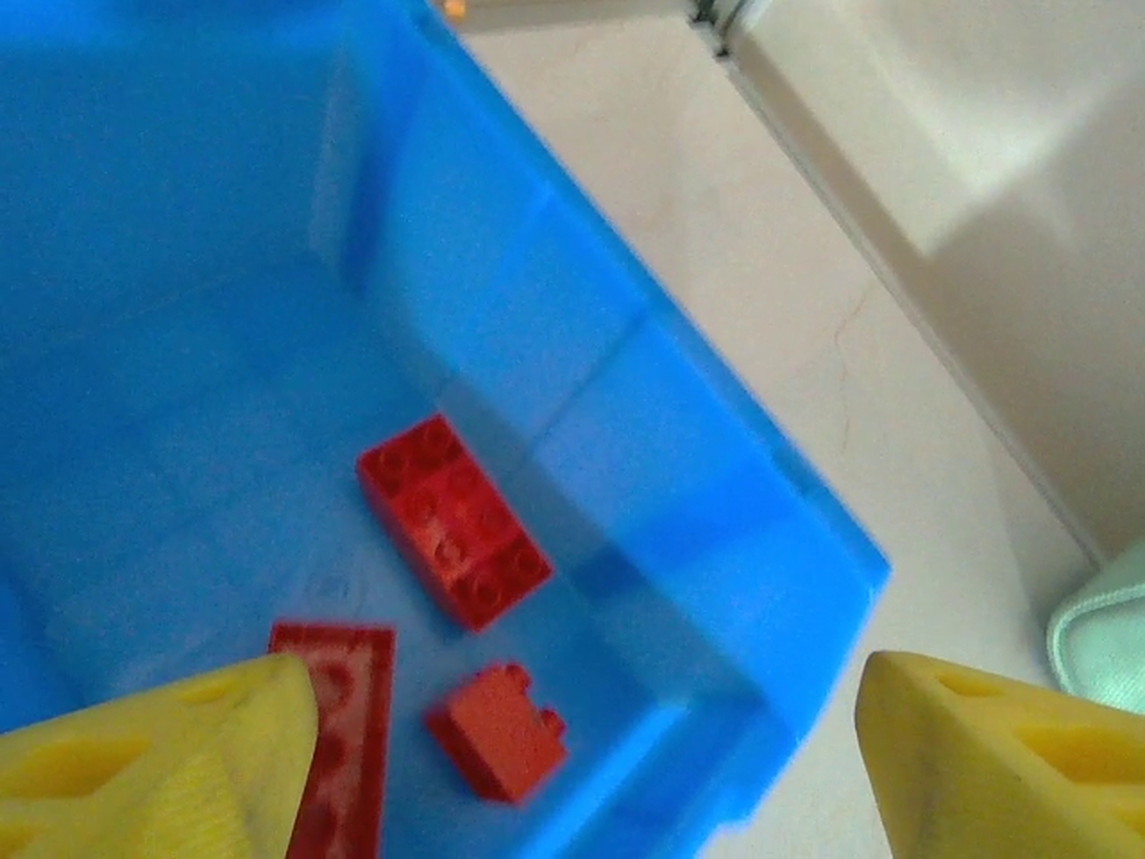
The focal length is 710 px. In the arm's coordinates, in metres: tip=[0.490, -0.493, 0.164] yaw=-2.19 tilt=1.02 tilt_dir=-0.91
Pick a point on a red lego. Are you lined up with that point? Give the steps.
Red lego: at (426, 491)
Going straight down, the gripper lands at: (397, 757)
Offset right in the image ~ -0.003 m
Offset up in the image ~ 0.073 m
Image right, in the arm's axes = (cos(yaw), sin(yaw)) = (cos(-2.19), sin(-2.19)) = (-0.580, -0.814)
Image up, in the arm's axes = (-sin(yaw), cos(yaw)) = (0.814, -0.580)
Move = offset right * image right + offset up * image up = -0.003 * (-0.580, -0.814) + 0.073 * (0.814, -0.580) = (0.061, -0.040) m
New position = tip + move = (0.490, -0.493) + (0.061, -0.040) = (0.551, -0.533) m
Length of the move = sqrt(0.061**2 + (-0.040)**2) = 0.073 m
Lined up (within 0.02 m)? 0.073 >= 0.02, so no
